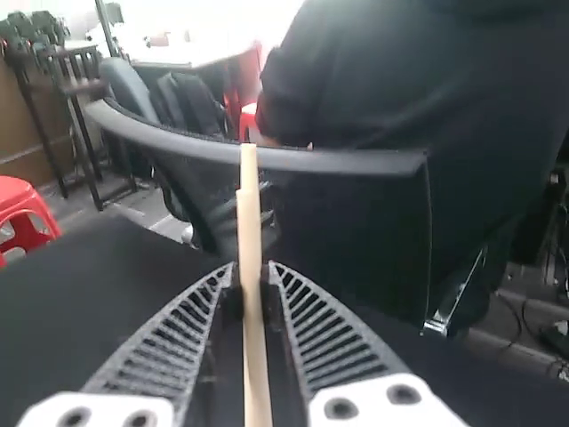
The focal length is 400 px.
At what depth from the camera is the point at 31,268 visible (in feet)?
1.70

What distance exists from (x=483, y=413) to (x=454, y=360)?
0.05 metres

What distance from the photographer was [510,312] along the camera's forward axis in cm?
116.1

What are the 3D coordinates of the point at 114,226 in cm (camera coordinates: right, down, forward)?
(-23.9, 2.7, 58.5)

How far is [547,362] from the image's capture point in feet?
3.36

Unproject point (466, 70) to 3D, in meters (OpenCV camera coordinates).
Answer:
(0.157, -0.115, 0.340)

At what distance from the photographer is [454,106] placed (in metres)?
0.35

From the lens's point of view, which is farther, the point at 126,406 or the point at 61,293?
the point at 61,293

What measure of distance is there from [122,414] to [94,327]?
40.6 cm

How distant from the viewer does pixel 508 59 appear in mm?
328

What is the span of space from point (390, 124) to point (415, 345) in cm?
21.4

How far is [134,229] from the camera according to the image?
57.6 cm

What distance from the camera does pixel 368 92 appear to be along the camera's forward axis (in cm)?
38.2

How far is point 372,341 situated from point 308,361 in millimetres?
16

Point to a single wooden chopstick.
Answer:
(247,200)

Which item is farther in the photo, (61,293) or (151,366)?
(61,293)

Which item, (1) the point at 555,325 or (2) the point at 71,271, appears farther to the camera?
(1) the point at 555,325

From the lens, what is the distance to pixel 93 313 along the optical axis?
448mm
